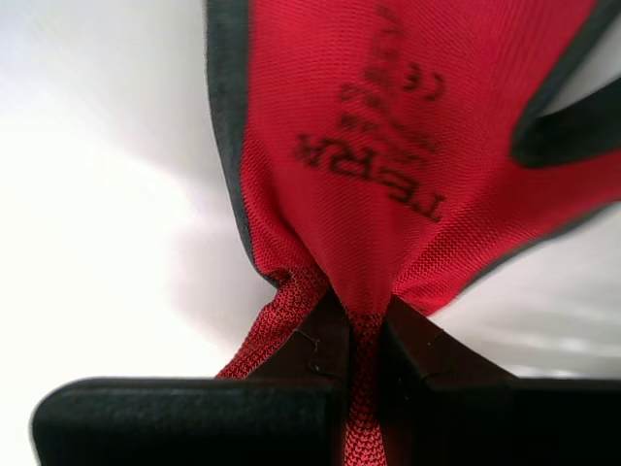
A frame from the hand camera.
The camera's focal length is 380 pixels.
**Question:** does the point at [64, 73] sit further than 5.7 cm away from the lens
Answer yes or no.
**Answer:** Yes

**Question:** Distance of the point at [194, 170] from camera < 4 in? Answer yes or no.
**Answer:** No

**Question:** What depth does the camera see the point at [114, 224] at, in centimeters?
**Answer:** 14.3 cm

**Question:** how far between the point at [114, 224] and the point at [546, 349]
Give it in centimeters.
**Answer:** 19.8 cm

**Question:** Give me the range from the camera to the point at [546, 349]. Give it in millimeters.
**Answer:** 179 mm

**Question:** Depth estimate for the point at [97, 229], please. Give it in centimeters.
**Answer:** 14.3 cm

